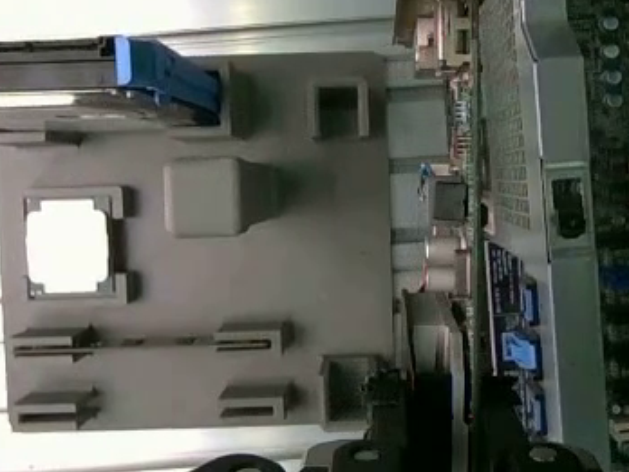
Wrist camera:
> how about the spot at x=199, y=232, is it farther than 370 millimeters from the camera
No.
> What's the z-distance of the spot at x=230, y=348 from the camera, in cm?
It's about 38.5 centimeters away.
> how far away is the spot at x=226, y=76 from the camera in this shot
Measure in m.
0.358 meters from the camera.
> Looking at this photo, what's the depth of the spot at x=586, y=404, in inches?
I'd estimate 9.1 inches.
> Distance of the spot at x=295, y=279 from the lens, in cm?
I'd say 40.3 centimeters.
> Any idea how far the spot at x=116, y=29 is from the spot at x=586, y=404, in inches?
roughly 12.6 inches
